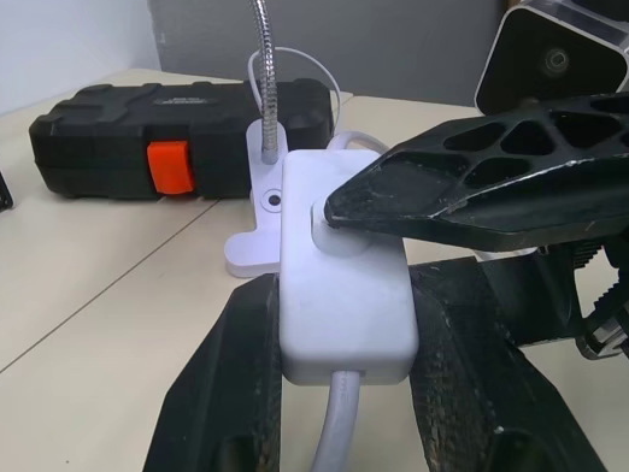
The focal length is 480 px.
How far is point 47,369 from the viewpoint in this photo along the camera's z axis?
0.24 m

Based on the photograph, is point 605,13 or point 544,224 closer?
point 544,224

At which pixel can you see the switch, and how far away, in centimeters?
(344,249), 8.9 centimeters

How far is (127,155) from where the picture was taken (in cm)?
37.1

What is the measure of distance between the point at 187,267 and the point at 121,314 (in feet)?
0.18

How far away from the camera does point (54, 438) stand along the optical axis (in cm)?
20.8

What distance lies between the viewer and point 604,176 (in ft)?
0.23

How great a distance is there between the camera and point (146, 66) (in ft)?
2.83

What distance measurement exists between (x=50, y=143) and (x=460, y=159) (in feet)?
1.27

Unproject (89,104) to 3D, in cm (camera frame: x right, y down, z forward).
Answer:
(-20.1, -11.8, 41.9)

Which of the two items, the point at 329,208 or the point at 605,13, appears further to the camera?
the point at 605,13

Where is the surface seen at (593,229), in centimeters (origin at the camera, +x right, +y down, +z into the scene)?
(4.3, -0.1, 7.5)

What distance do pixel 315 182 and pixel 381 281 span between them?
29mm

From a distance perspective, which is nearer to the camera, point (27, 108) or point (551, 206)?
point (551, 206)

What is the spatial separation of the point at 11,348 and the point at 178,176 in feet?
0.57

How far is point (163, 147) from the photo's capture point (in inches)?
14.27

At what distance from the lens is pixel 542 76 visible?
146 millimetres

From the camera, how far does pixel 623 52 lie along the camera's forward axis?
0.13 m
